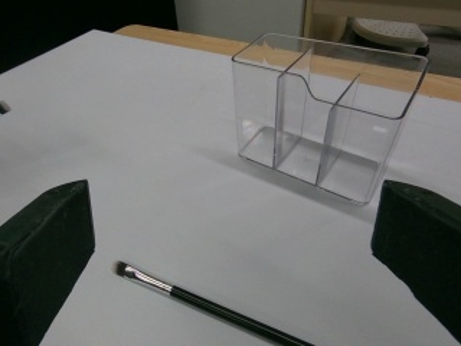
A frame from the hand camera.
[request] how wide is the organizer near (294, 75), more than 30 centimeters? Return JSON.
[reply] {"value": false}
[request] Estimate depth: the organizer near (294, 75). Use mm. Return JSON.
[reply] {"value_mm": 218}
